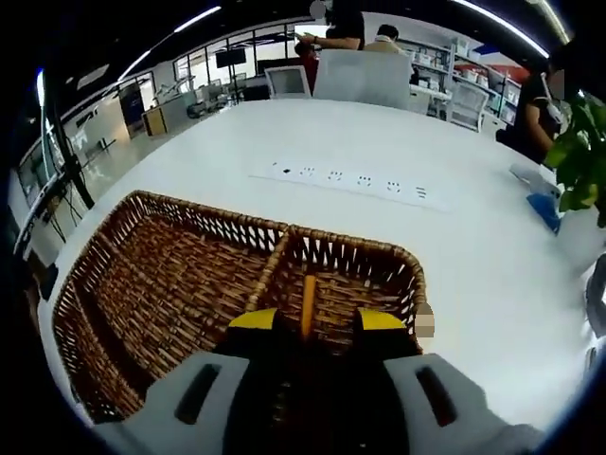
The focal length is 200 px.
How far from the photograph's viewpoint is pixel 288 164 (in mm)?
313

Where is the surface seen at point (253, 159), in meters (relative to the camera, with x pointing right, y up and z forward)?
(-0.107, 0.110, 0.332)

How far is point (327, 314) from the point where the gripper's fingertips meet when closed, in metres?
0.021

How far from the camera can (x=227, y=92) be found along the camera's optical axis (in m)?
4.156

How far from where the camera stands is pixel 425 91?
1.806 metres

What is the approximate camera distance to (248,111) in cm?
62.2

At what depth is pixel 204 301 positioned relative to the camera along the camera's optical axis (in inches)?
5.73

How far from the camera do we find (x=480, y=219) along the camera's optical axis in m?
0.221

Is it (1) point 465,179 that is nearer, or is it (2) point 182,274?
(2) point 182,274

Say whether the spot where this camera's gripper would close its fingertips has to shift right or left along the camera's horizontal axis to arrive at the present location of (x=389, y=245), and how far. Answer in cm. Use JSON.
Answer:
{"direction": "right", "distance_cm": 4.2}

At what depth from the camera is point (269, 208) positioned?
239 mm

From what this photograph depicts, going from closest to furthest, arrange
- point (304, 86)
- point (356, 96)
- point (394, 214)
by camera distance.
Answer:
point (394, 214), point (356, 96), point (304, 86)

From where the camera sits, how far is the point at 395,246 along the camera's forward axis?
12.9 centimetres

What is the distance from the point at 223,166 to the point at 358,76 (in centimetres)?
84.6

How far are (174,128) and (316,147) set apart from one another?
4999 mm

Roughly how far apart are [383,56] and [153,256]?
1099 mm

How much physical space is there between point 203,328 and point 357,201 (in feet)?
0.716

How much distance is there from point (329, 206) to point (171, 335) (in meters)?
0.220

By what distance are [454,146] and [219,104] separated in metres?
5.803

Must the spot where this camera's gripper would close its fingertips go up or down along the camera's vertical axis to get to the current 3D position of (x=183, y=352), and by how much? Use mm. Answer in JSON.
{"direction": "down", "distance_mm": 50}

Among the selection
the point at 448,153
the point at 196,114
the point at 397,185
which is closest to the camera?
the point at 397,185

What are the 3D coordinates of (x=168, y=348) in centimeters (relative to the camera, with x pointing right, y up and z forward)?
(-12.2, -10.7, 10.8)

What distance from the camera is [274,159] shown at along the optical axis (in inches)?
12.87

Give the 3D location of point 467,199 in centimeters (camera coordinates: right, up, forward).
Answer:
(24.9, 3.6, 25.2)

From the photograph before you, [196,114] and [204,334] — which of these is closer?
[204,334]

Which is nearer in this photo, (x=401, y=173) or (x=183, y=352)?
(x=183, y=352)

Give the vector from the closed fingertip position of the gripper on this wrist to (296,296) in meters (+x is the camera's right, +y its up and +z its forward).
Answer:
(-0.024, -0.004, 0.022)
